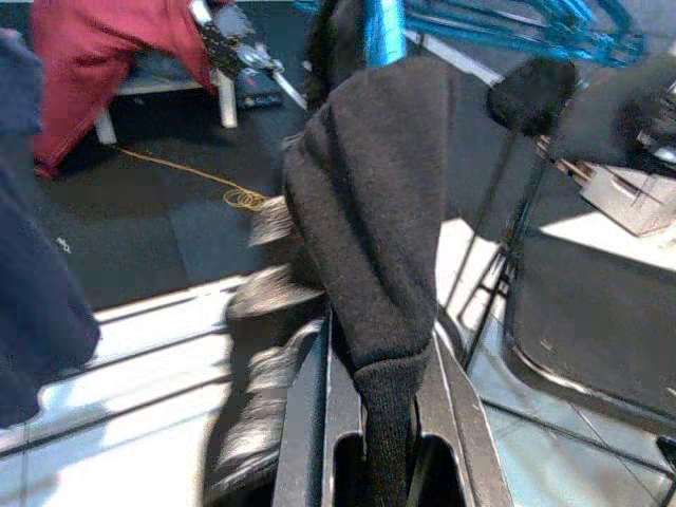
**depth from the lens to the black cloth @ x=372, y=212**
about 3.3 inches

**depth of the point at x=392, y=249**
about 3.2 inches

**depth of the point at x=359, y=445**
about 2.7 inches

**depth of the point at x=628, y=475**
about 33.4 inches

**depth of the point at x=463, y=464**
about 2.5 inches

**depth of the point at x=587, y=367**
about 22.8 inches

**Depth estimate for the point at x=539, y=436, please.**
about 35.4 inches

